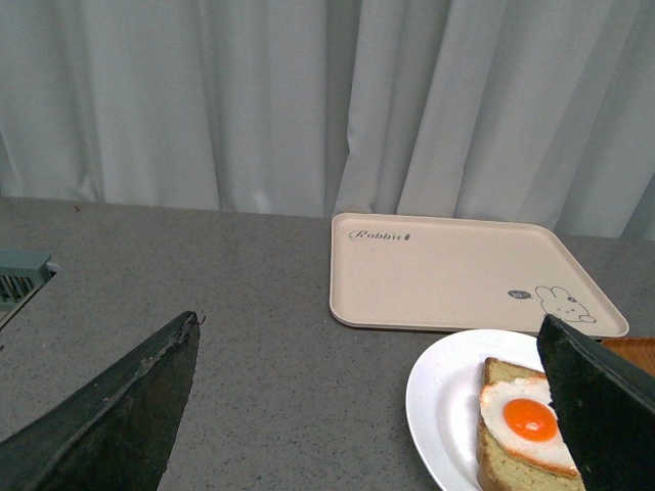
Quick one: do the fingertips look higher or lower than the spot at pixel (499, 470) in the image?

In the image, the fingertips appear higher than the spot at pixel (499, 470).

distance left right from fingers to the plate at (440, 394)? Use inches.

For the plate at (440, 394): 4.0 in right.

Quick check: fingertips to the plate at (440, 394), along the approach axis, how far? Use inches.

Approximately 7.7 in.

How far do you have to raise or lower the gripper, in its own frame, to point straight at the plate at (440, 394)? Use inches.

Move the gripper 9.8 in down.

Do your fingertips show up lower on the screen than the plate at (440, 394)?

No.

